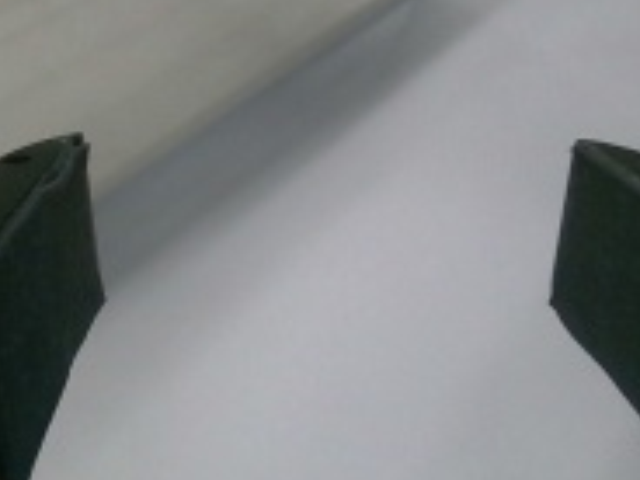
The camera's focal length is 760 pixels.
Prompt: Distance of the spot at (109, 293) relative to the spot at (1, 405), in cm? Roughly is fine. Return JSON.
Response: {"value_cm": 24}

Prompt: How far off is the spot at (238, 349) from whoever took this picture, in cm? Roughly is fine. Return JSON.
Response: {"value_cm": 31}

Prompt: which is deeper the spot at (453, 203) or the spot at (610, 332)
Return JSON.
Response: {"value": "spot at (453, 203)"}

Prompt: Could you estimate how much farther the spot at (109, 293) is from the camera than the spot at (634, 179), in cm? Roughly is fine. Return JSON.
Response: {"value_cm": 22}

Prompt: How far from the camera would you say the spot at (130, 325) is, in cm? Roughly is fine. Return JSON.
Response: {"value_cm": 31}

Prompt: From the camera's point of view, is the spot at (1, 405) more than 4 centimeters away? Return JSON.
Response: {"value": true}

